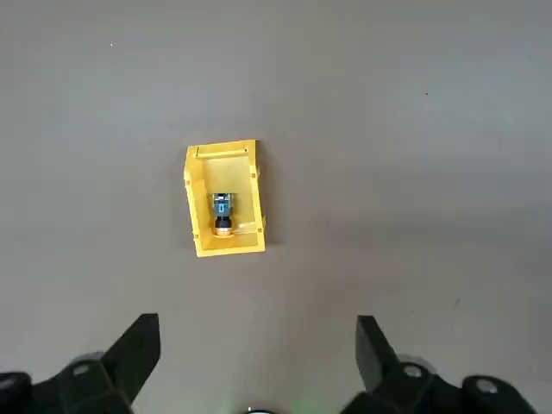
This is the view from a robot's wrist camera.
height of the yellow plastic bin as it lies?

approximately 9 cm

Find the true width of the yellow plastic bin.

approximately 11 cm

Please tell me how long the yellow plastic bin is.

approximately 18 cm

